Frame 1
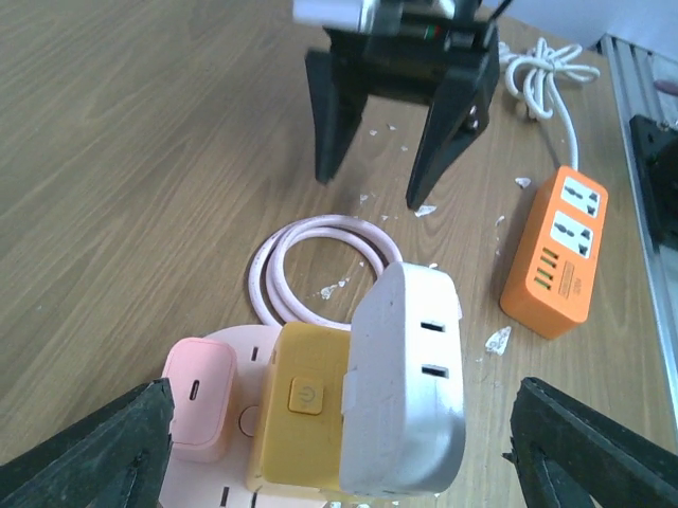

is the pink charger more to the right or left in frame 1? Left
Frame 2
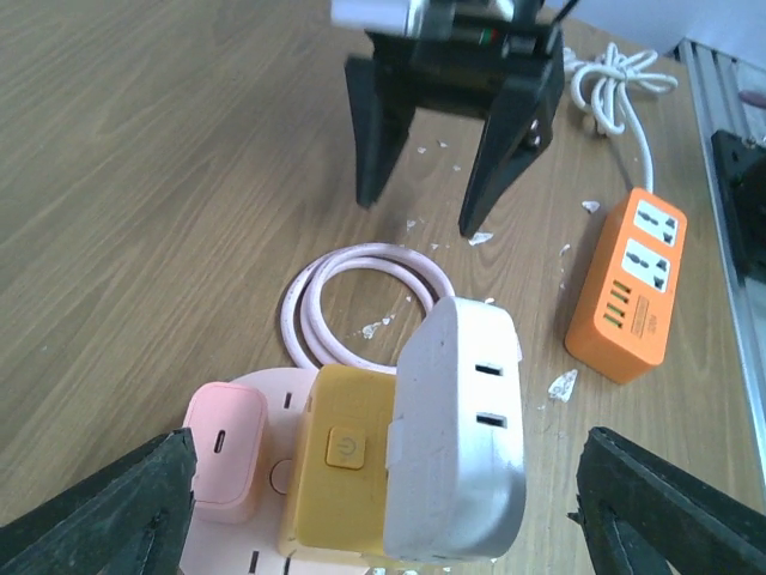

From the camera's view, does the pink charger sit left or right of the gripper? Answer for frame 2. Left
